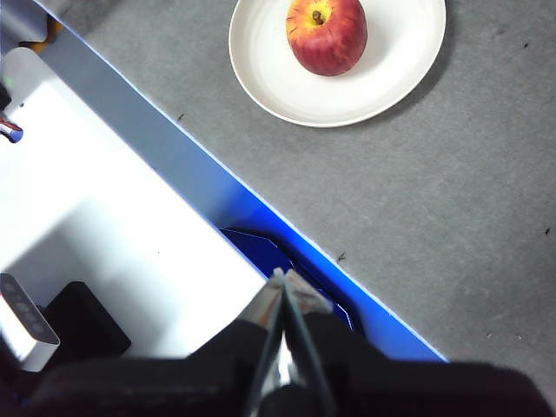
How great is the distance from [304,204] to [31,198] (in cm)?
29.8

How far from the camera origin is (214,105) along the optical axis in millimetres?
401

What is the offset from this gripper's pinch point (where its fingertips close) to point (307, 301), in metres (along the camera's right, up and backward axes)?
(0.006, 0.000, 0.026)

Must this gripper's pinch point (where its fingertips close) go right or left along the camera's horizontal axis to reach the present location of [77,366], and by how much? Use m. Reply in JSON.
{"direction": "left", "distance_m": 0.029}

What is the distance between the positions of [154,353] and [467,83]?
37.5cm

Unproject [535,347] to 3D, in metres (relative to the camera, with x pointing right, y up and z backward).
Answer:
(0.189, -0.106, -0.296)

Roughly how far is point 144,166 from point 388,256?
257 mm

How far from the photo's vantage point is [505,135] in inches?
13.14

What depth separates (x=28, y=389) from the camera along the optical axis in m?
0.279

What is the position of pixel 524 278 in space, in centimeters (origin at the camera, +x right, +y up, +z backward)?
(18.7, -5.6, -30.8)

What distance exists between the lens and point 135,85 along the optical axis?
1.395 feet

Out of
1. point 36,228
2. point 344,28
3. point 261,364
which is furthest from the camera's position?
point 36,228

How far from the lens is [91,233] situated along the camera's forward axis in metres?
0.400

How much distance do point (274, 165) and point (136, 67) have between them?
197 millimetres

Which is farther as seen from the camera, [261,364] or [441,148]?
[441,148]

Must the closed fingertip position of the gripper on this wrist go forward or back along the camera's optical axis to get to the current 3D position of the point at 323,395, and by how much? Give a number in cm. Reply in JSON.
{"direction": "back", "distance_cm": 5.9}

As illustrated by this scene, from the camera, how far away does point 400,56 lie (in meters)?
0.364

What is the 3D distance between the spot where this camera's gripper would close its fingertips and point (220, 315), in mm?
239

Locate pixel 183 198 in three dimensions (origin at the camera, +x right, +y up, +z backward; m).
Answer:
(-0.100, 0.009, -0.385)

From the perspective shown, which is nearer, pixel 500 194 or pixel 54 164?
pixel 500 194

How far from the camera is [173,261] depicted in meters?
0.373

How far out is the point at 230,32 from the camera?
1.288 ft

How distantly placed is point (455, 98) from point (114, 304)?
14.61 inches

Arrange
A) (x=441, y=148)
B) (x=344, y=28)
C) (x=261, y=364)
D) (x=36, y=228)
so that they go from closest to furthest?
(x=261, y=364) < (x=344, y=28) < (x=441, y=148) < (x=36, y=228)

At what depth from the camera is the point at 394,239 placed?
0.336 meters

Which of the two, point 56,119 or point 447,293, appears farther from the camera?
point 56,119

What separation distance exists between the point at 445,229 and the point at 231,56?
0.257m
